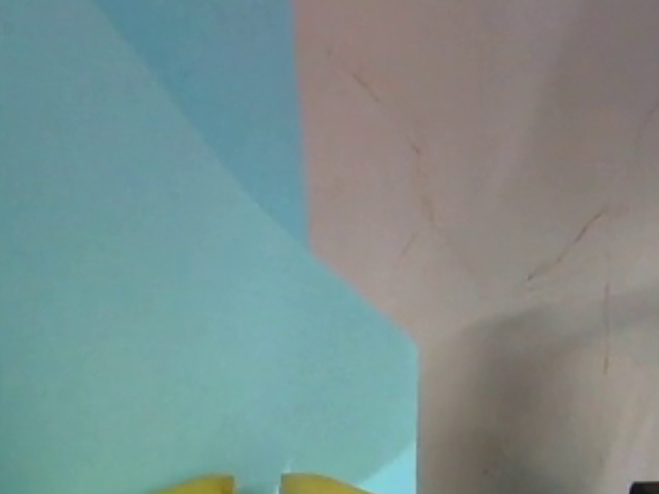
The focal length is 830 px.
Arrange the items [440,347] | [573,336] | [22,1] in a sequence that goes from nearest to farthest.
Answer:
1. [22,1]
2. [440,347]
3. [573,336]

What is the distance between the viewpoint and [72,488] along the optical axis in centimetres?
8.6

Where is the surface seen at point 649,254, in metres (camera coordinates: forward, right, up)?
(0.209, 0.077, -0.002)

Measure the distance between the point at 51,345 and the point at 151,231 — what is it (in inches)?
0.66

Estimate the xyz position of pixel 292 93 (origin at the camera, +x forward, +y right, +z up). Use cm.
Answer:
(11.1, -0.5, 2.1)

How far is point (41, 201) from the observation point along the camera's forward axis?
81 mm

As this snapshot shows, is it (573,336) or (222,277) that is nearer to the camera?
(222,277)

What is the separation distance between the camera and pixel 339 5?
11.6 cm

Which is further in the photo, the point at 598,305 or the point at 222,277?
the point at 598,305

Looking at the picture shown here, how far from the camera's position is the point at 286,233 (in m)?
0.111

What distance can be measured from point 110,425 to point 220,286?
21 millimetres

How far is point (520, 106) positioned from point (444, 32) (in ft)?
0.090

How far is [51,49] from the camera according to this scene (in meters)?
0.080

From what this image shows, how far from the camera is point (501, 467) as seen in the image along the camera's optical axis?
0.542ft

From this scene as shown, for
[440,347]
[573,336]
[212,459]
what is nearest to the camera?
[212,459]

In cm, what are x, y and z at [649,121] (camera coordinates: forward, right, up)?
(20.1, 7.4, 3.0)

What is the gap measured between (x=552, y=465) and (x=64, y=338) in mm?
127

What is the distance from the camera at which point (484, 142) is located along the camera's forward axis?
14.8cm

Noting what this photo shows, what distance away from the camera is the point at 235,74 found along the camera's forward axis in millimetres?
104

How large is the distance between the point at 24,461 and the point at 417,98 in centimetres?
8.1

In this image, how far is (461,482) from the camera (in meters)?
0.155

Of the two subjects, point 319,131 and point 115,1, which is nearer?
point 115,1

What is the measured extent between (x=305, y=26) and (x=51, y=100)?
0.043 metres
